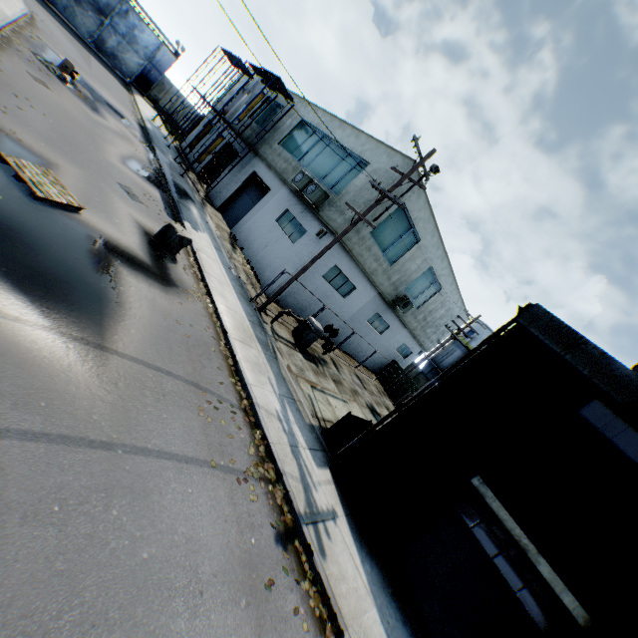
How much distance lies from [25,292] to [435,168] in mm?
16523

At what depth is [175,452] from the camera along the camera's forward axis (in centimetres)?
554

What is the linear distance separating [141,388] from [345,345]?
61.1 ft

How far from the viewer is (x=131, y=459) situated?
4793mm

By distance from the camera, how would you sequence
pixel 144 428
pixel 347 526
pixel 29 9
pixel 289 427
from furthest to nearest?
pixel 29 9 → pixel 289 427 → pixel 347 526 → pixel 144 428

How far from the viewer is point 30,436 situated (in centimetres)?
394

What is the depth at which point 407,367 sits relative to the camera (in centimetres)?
3462

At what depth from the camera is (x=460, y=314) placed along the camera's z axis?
1131 inches

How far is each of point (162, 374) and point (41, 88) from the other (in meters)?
14.2

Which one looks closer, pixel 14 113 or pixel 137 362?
pixel 137 362

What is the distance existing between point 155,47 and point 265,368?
41.4 m

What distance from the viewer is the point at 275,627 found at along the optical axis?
4.77 meters

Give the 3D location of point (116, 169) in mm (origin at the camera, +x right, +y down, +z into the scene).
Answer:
(-8242, -6055, 12961)

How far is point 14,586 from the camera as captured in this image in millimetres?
2982

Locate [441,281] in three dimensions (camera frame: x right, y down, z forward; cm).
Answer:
(903, -276, 2358)

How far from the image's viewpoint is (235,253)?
1864 cm

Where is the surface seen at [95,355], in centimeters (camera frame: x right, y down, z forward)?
(-393, 64, 560)

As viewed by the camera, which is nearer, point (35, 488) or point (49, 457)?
point (35, 488)

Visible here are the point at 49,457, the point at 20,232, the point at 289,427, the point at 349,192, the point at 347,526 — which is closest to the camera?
the point at 49,457

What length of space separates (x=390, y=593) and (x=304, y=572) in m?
2.83

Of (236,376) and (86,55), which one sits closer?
(236,376)

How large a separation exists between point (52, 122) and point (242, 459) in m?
13.3

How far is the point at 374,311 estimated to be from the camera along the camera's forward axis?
73.9ft
